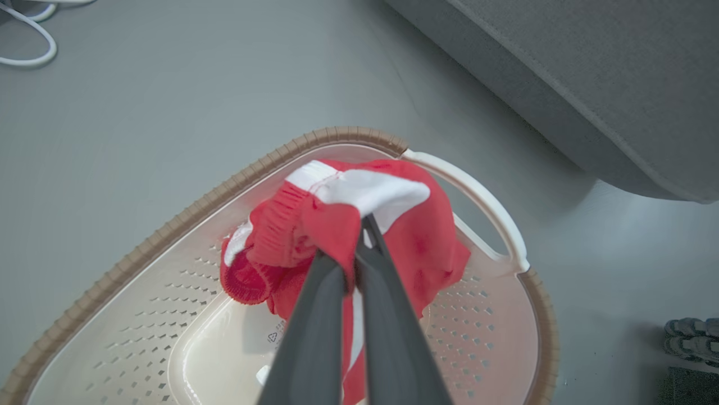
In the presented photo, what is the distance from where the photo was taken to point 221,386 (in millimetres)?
257

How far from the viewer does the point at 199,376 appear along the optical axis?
0.257m

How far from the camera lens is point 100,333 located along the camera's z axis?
166mm

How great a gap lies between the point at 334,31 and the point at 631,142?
405 millimetres

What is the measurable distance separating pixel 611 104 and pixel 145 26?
22.81 inches

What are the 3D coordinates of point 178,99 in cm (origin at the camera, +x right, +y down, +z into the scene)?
(-23.5, -12.0, 34.6)

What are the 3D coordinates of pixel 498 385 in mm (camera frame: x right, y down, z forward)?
(92, 129, 177)

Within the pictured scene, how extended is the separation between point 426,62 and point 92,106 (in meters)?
0.467

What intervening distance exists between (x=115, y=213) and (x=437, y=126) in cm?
41.9

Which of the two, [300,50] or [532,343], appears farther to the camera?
[300,50]

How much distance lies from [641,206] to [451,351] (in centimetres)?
42.4

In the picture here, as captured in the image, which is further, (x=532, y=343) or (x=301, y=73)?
(x=301, y=73)

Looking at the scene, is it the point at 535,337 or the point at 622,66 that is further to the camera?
the point at 622,66

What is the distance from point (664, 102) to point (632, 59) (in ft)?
0.154

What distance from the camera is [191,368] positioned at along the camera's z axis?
257 mm

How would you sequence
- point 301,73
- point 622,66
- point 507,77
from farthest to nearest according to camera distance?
1. point 301,73
2. point 507,77
3. point 622,66

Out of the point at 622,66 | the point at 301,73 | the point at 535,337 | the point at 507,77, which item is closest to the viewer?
the point at 535,337

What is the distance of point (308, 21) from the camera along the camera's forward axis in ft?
1.379

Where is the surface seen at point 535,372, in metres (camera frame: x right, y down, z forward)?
(0.108, 0.111, 0.163)

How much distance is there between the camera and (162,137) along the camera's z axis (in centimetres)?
32.7

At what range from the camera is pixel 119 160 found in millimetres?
310

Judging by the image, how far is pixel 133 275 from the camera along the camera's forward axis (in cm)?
16.3

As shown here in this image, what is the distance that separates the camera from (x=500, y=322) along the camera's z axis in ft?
0.636
